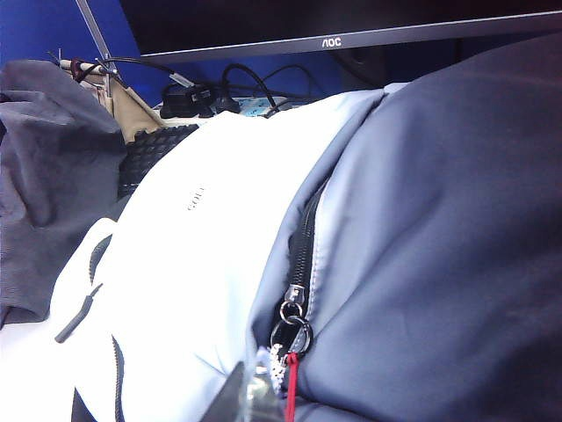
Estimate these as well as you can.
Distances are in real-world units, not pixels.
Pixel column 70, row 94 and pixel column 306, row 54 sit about 341 mm from each other.
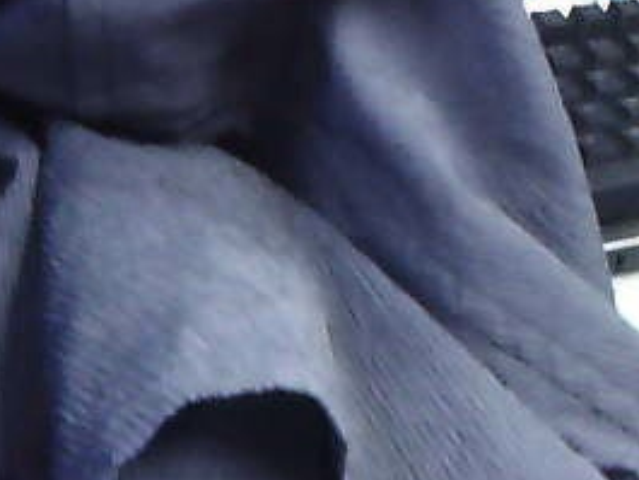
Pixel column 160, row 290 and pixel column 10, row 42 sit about 72 mm from each other.
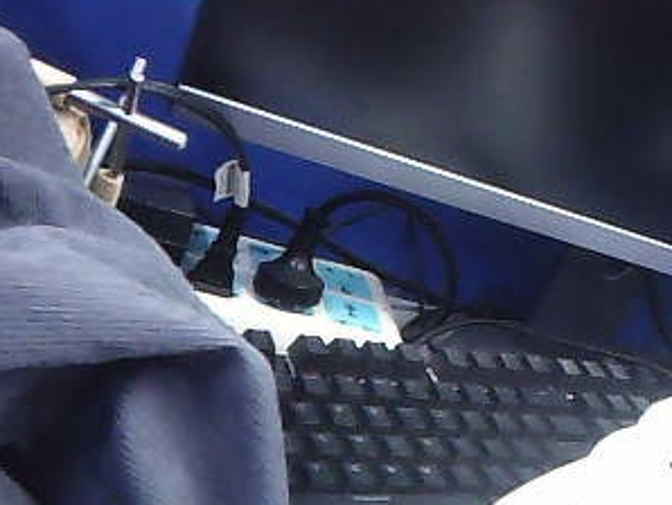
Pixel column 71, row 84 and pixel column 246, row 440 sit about 192 mm from each other.
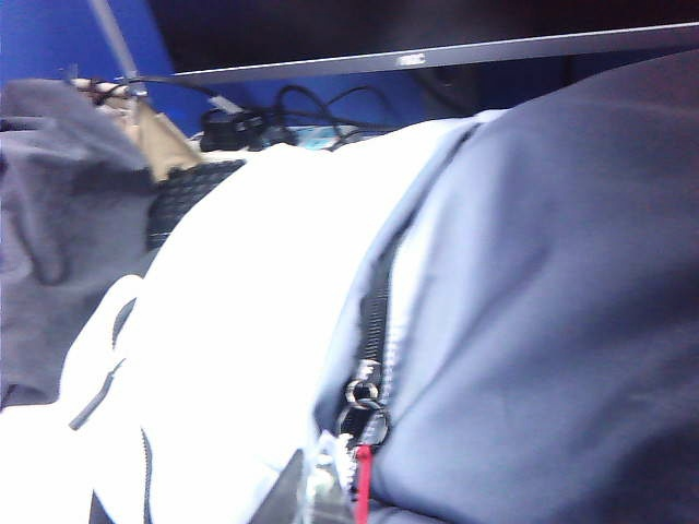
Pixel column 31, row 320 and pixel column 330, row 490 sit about 403 mm from each other.
